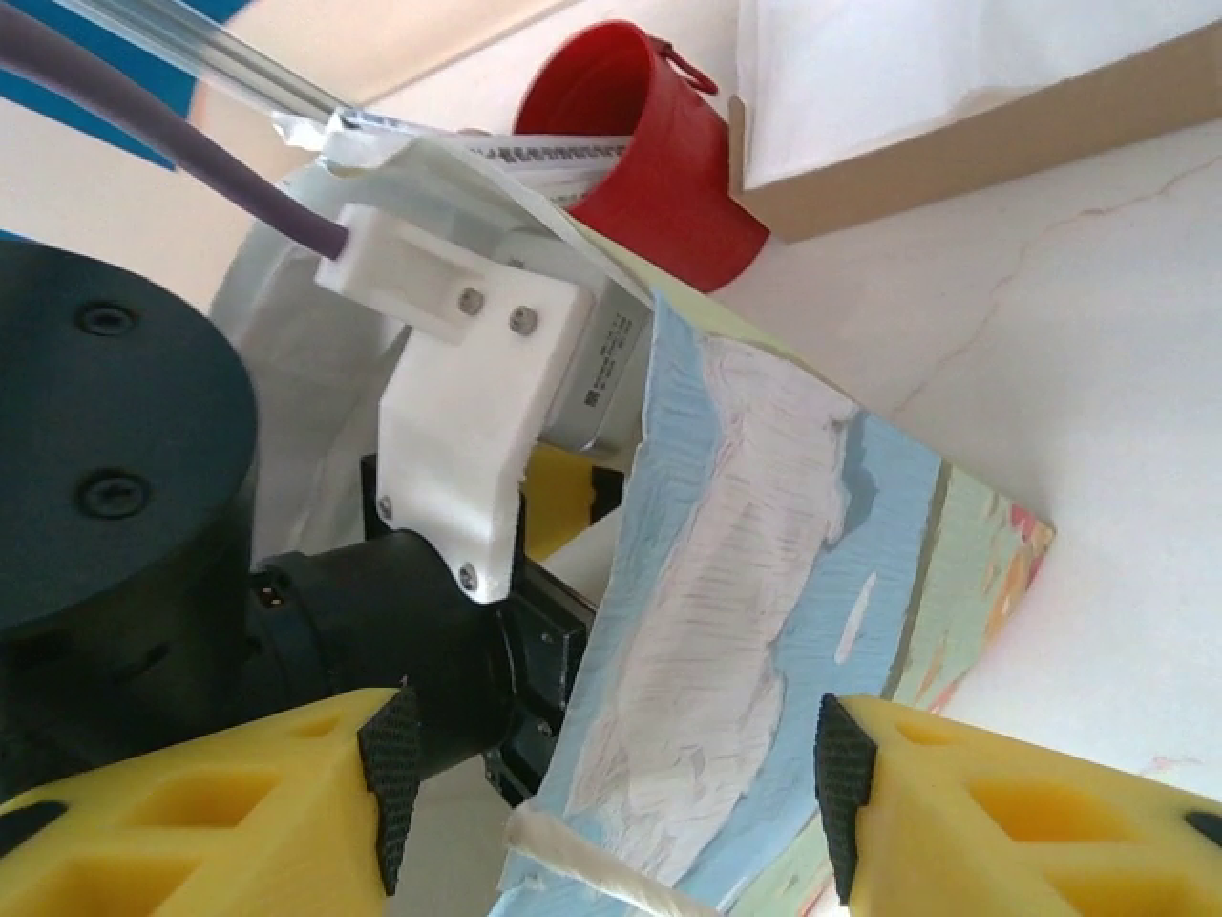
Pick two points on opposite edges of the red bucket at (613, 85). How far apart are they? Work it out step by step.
Real size: about 14.4 cm
Edges: (545, 65), (759, 249)
Apparent size = sqrt((759 - 545)^2 + (249 - 65)^2) = 282 px
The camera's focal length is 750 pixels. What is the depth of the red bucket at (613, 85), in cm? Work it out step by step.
Distance = focal length * real size / apparent size = 750 * 14.4 / 282 = 38.3 cm
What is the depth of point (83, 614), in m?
0.067
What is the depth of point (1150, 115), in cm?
28.2
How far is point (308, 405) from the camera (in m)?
0.179
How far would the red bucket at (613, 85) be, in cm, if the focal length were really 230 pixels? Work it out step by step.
Distance = focal length * real size / apparent size = 230 * 14.4 / 282 = 11.7 cm
